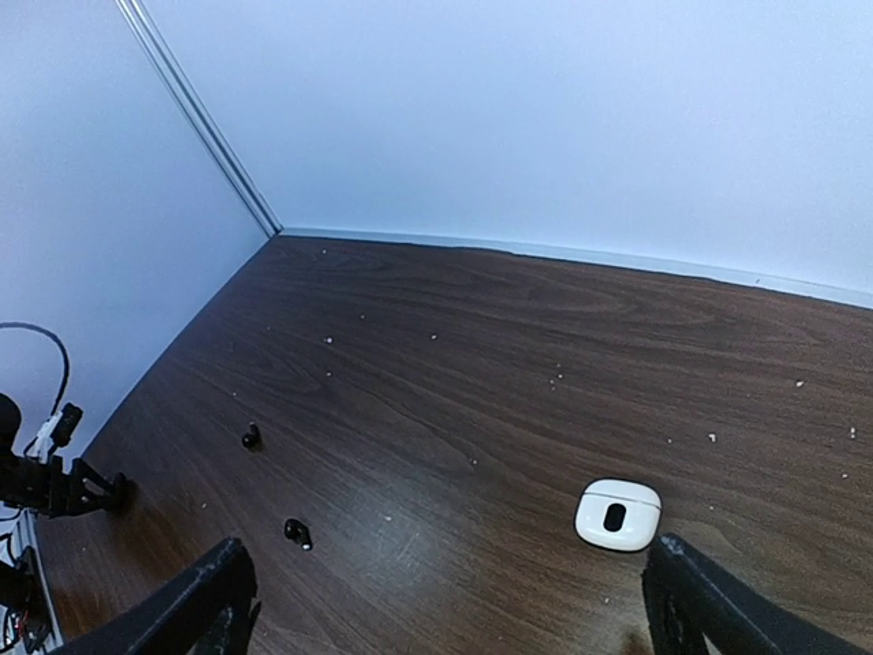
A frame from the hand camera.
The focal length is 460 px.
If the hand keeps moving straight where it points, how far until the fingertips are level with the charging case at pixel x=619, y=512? 5.0 in
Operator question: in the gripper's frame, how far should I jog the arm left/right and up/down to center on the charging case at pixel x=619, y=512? right 4.3 in, down 4.9 in
